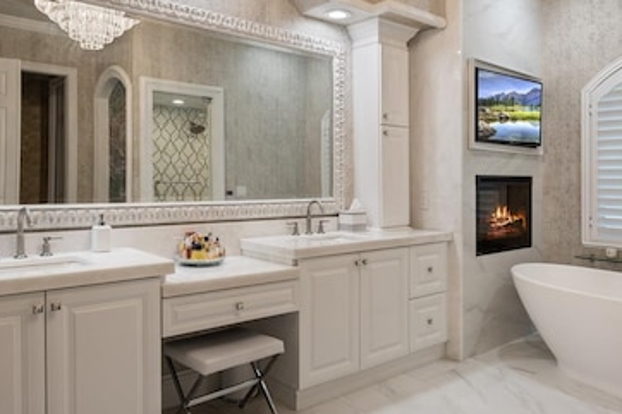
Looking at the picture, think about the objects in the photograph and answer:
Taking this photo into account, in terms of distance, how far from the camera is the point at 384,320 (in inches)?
134

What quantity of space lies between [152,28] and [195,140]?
662mm

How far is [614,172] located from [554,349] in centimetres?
156

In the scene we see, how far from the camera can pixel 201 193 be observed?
309 cm

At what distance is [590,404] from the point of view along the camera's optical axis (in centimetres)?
319

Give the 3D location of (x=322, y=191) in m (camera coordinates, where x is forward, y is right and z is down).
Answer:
(3.71, 0.08, -0.12)

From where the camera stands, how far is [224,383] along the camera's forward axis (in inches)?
130

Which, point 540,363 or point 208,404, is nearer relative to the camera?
point 208,404

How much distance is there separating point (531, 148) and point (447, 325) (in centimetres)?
166

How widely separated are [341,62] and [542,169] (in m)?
2.12

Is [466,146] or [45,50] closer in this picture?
[45,50]

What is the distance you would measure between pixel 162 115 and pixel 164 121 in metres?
0.03

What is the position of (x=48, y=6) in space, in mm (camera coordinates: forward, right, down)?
(2463, -1267, -973)

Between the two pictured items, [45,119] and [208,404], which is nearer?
[45,119]

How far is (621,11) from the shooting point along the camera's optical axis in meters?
4.07

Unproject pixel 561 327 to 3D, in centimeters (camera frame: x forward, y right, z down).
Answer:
(347, 158, 74)

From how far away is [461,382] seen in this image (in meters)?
3.51

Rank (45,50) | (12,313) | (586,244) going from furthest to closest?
(586,244)
(45,50)
(12,313)

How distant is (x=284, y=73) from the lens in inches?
135

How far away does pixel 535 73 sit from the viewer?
4.50 m

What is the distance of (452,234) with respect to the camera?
3839 millimetres

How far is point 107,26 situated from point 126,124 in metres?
0.51

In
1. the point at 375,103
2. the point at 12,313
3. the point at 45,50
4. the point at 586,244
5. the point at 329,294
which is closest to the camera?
the point at 12,313
